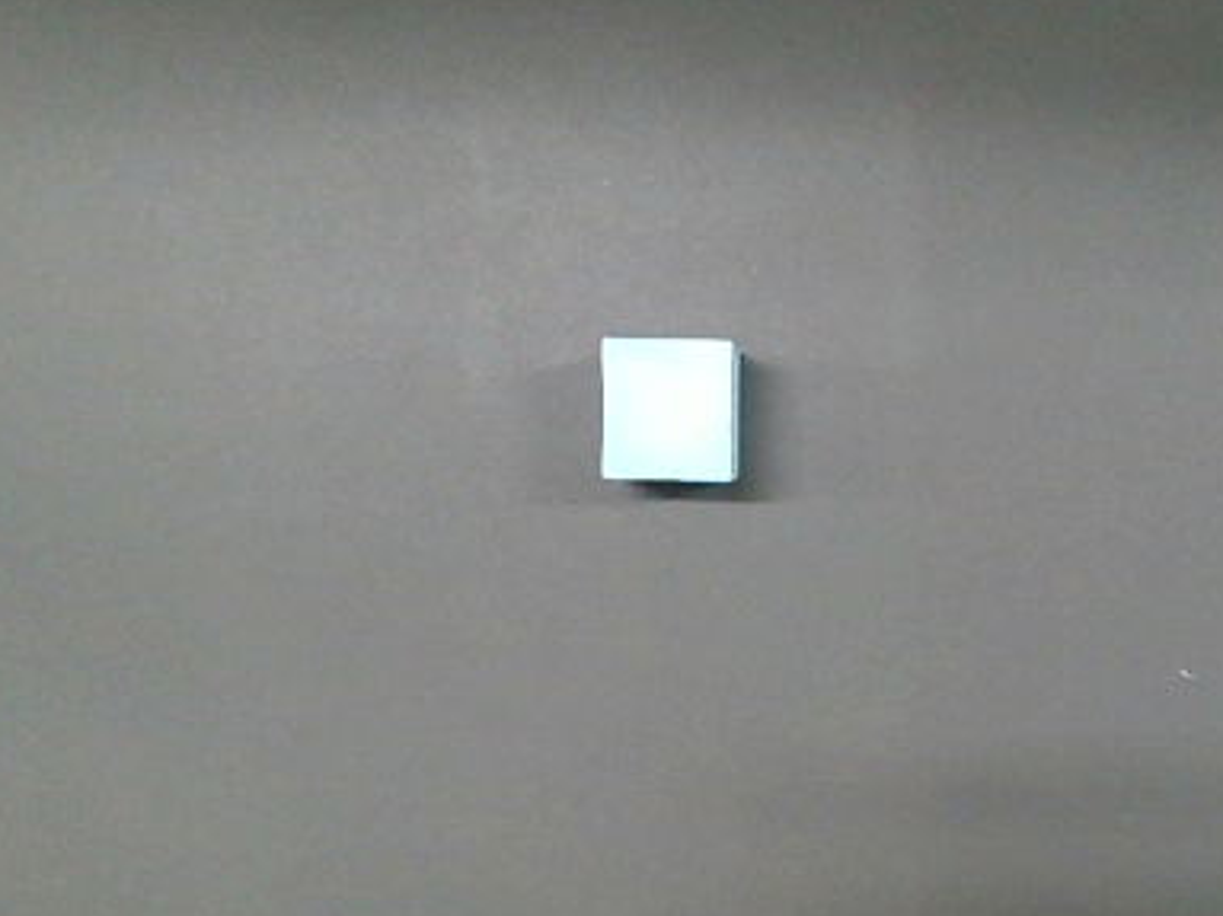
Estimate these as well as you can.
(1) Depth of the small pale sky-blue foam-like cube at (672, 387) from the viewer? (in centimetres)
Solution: 54.3 centimetres
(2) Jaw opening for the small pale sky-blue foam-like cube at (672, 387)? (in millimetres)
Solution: 58 millimetres
